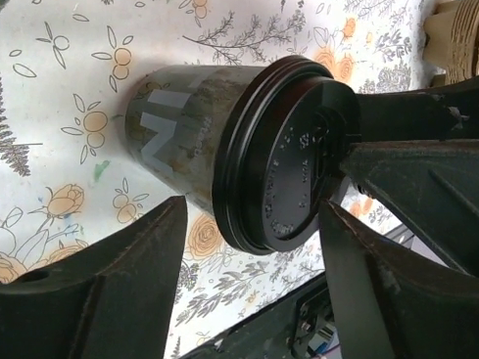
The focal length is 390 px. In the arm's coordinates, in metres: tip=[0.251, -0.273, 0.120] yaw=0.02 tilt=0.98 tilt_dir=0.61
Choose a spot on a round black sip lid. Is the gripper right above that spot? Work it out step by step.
Round black sip lid: at (293, 127)
Going straight down, the gripper lands at: (252, 207)
Offset right in the image ≈ 0.019 m
Offset up in the image ≈ 0.029 m
Image right, in the arm's axes = (cos(yaw), sin(yaw)) = (cos(0.02), sin(0.02)) = (1.000, 0.020)
Image up, in the arm's axes = (-sin(yaw), cos(yaw)) = (-0.020, 1.000)
Move = offset right × image right + offset up × image up = 0.019 × (1.000, 0.020) + 0.029 × (-0.020, 1.000) = (0.018, 0.029) m
Goal = tip + move = (0.251, -0.273) + (0.018, 0.029) = (0.269, -0.244) m
Length of the move = √(0.018² + 0.029²) = 0.034 m
Lined up (within 0.02 m)? 0.034 ≥ 0.02, so no
